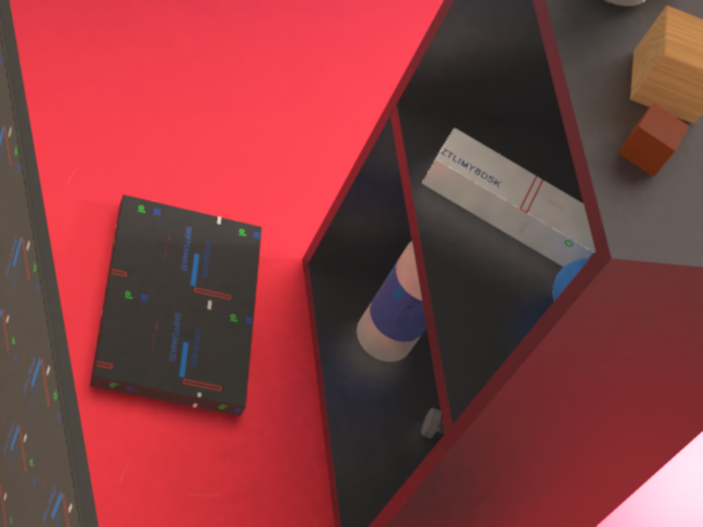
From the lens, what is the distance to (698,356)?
1.069 metres

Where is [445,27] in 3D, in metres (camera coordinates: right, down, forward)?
(0.079, -0.199, 1.246)

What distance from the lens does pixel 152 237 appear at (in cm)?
147.6

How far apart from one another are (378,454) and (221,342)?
188 mm

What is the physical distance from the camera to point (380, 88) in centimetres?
172.6

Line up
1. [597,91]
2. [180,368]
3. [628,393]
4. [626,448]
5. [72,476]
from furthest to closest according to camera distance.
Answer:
[180,368]
[626,448]
[628,393]
[597,91]
[72,476]

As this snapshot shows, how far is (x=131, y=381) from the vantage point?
1378 mm

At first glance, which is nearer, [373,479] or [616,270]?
[616,270]

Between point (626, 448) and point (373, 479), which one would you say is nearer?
point (626, 448)

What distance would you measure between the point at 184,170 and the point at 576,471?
0.569m

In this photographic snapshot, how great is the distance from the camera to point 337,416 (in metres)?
1.437

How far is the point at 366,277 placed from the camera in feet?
5.067

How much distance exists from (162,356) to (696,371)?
0.537 m

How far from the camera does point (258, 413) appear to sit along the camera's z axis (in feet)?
4.686

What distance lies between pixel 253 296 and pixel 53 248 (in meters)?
0.203

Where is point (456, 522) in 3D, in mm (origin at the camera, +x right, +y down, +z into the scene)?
(91, 224, 1277)

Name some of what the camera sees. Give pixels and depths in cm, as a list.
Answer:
- block (670, 65): 99.9 cm

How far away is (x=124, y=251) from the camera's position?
1.456m
